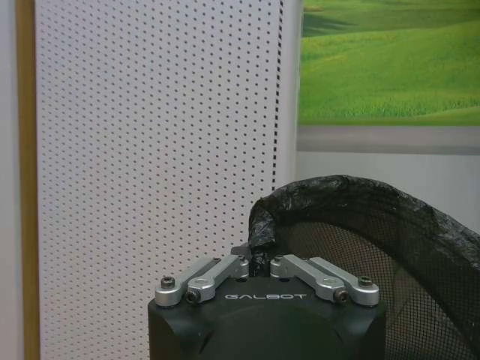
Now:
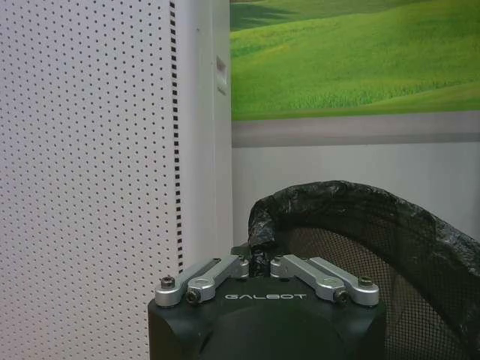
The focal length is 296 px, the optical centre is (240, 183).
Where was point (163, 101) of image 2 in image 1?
[265, 101]
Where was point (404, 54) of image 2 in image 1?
[460, 69]
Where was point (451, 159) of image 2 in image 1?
out of view
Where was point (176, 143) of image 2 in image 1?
[274, 141]
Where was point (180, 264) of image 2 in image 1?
hidden
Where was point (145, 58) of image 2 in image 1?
[250, 60]
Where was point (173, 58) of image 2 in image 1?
[278, 61]
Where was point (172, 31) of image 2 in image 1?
[279, 36]
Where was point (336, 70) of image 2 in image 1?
[391, 81]
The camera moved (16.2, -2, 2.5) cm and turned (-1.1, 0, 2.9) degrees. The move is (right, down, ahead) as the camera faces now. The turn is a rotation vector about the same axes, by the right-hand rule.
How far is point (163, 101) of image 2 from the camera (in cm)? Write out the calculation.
In image 1: (265, 101)
Lens distortion: small
With the camera's turn undone = (265, 101) rotated by (1.1, 0, -2.9) degrees = (261, 94)
Parallax in x = 261 − 163 = 98 px
Pixels from centre = 261 − 240 = 21 px
Depth = (focal length × move right − pixels from centre × move ahead) / parallax = (296 × 16.2 − 21 × 2.5) / 98 = (4795.2 − 52.5) / 98 = 4742.7 / 98 = 48.4 cm
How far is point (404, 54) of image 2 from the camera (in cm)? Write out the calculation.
In image 1: (460, 69)
Lens distortion: small
With the camera's turn undone = (460, 69) rotated by (1.1, 0, -2.9) degrees = (456, 51)
Parallax in x = 456 − 404 = 52 px
Pixels from centre = 456 − 240 = 216 px
Depth = (focal length × move right − pixels from centre × move ahead) / parallax = (296 × 16.2 − 216 × 2.5) / 52 = (4795.2 − 540) / 52 = 4255.2 / 52 = 81.8 cm
